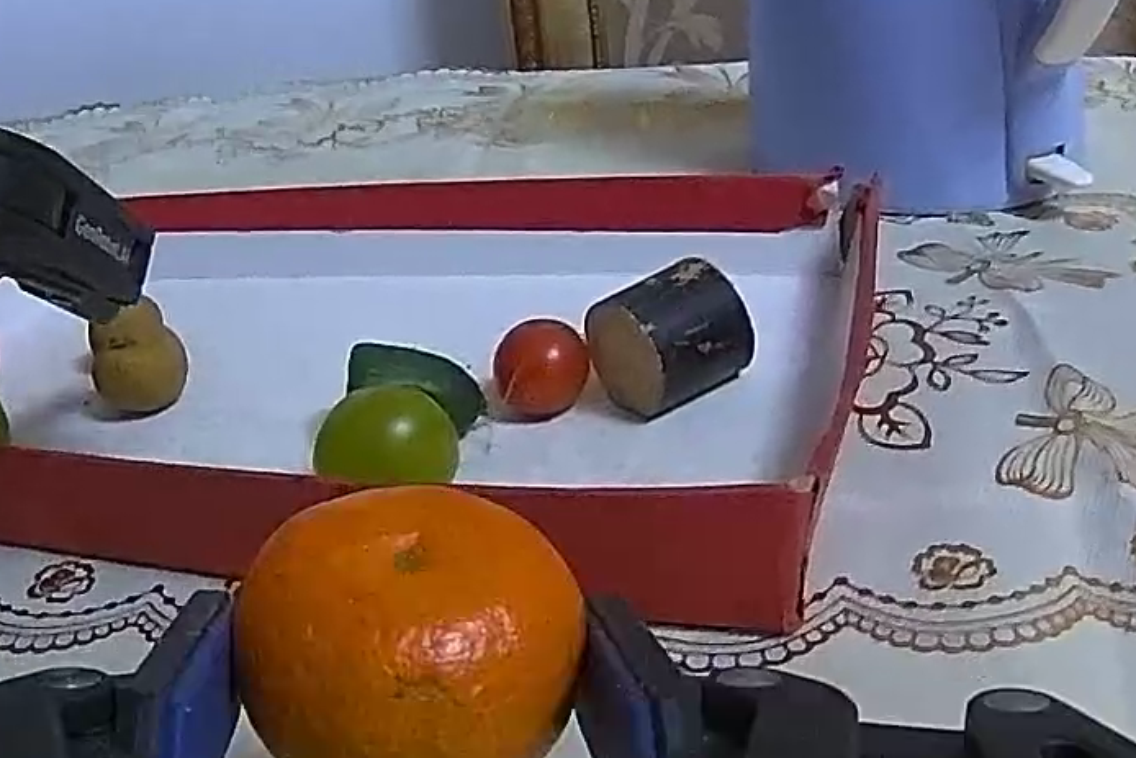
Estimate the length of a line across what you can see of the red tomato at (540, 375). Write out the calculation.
Physical size ≈ 2.7 cm
Edges: (540, 320), (540, 421)
Size in the image = 421 - 320 = 101 px
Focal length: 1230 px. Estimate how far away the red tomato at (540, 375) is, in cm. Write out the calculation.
Depth = focal length · physical size / size in the image = 1230 · 2.7 / 101 = 32.9 cm
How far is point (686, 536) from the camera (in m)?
0.231
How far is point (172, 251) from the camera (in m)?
0.477
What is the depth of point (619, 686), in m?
0.109
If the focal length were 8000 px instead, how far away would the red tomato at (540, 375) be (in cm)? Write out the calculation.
Depth = focal length · physical size / size in the image = 8000 · 2.7 / 101 = 213.9 cm
